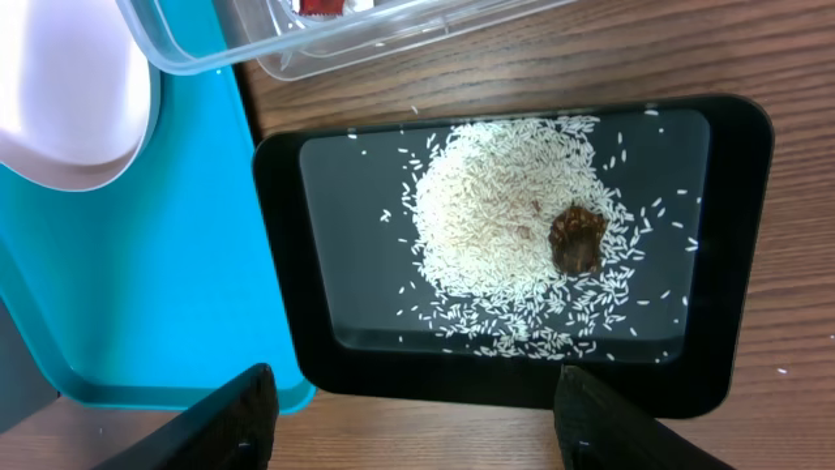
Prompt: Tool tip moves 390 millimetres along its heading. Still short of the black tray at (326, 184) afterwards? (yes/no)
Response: No

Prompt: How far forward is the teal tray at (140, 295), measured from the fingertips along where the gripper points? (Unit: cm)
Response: 23.8 centimetres forward.

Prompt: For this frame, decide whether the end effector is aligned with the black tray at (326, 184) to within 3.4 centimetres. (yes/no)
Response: No

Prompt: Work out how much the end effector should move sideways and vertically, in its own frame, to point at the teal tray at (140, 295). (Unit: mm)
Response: To line the gripper up with the teal tray at (140, 295) in its own frame, it should move 241 millimetres to the left and 131 millimetres down.

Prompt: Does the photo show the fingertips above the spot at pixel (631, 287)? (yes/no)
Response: No.

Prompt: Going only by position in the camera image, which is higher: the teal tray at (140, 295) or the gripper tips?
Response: In the camera image, the teal tray at (140, 295) appears higher than the gripper tips.

